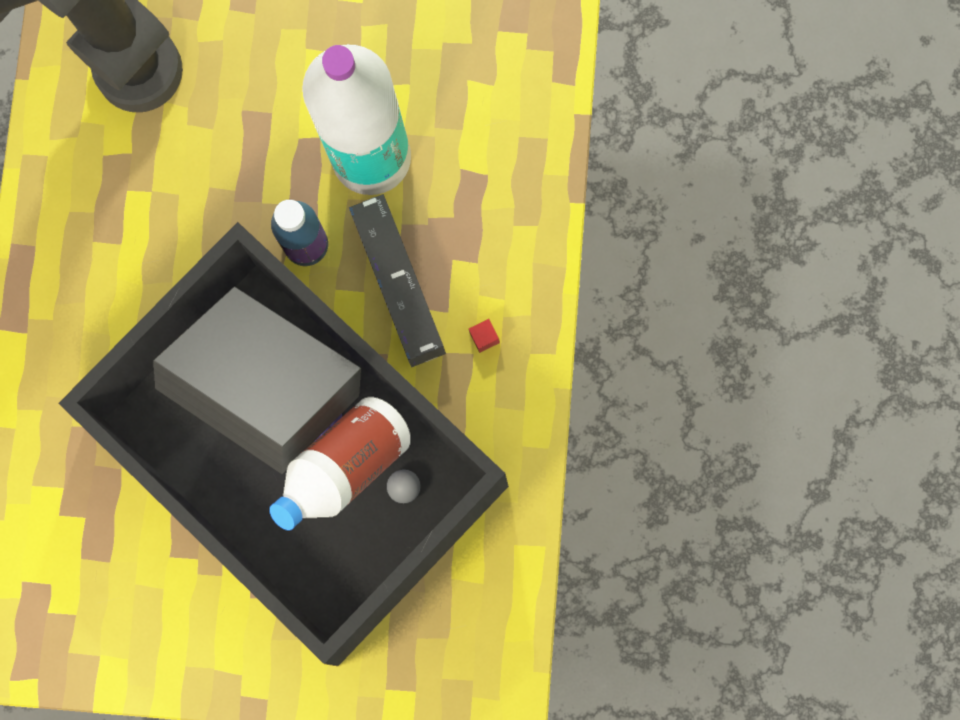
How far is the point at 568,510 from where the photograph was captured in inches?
107.62

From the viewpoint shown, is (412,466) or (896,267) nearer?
(412,466)

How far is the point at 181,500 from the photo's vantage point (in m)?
1.915

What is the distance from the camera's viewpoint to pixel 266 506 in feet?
6.473

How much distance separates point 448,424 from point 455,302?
193mm

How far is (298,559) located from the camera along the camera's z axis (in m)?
1.961

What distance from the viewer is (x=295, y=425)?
180.4cm

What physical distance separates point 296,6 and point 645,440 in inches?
37.72

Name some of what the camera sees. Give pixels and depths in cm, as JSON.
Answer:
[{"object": "block", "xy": [484, 335], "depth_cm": 197.4}]

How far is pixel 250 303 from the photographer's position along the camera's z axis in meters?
1.890

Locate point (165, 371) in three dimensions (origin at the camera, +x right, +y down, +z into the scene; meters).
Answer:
(-0.311, 0.011, 1.834)

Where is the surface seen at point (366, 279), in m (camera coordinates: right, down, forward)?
(-0.123, -0.088, 2.016)

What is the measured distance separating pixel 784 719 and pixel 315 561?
0.982m

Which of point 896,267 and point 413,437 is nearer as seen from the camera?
point 413,437

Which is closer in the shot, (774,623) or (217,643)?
(217,643)

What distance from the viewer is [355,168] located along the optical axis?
1.934 m

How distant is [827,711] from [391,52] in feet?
3.935

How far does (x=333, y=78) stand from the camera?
1744 mm
